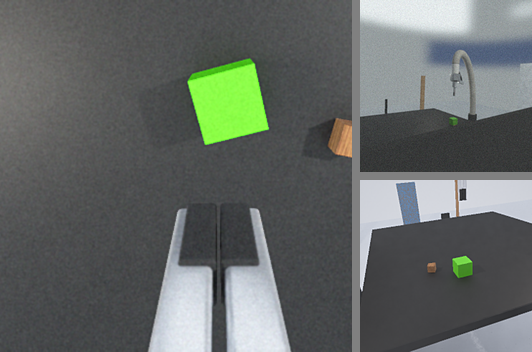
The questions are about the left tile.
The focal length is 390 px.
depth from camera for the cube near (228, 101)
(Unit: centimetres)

27.6 centimetres

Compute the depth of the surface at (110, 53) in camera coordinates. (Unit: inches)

12.6 inches

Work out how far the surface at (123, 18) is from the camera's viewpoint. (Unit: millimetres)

310 millimetres

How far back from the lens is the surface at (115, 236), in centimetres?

38.2 centimetres

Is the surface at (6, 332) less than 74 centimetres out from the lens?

Yes

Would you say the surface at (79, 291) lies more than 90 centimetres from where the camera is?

No

